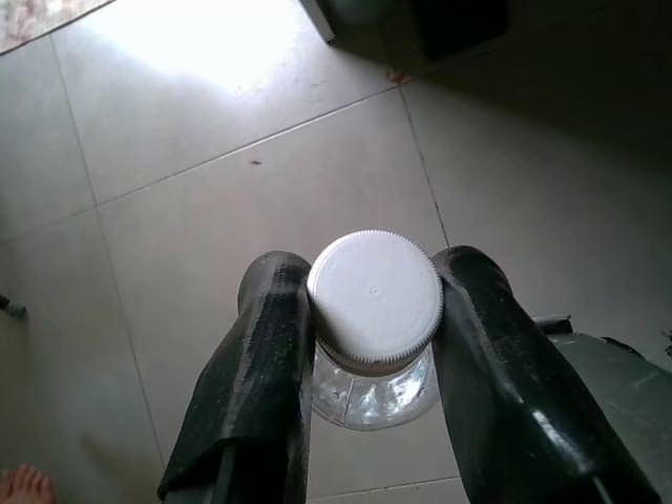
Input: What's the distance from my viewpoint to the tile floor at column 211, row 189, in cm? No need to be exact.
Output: Somewhere near 74 cm.
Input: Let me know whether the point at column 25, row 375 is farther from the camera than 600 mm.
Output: Yes
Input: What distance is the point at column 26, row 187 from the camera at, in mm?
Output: Close to 860 mm.
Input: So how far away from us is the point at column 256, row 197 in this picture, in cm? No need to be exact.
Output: I'd say 71 cm.
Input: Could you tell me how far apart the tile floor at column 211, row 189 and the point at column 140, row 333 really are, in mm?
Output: Estimated: 313 mm.
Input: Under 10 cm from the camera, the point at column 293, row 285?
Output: Yes
